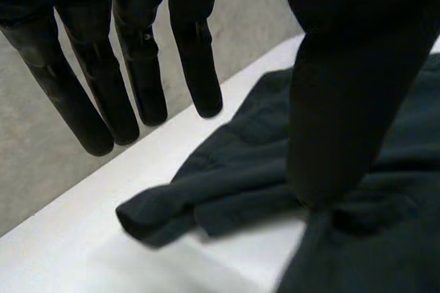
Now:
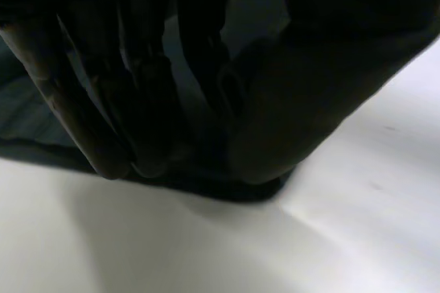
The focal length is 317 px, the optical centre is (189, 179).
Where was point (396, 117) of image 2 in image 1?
out of view
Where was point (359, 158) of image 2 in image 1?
out of view
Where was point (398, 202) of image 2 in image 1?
out of view
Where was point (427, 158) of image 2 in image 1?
out of view
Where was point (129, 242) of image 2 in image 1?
out of view
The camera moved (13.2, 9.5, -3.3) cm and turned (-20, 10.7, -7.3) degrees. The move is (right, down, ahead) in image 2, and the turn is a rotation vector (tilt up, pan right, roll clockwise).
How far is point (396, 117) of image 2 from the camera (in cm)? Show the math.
Match in image 1: out of view, so can't triangulate
Depth ≈ 20.4 cm
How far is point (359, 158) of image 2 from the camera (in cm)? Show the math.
Match in image 1: out of view, so can't triangulate
Depth ≈ 19.3 cm
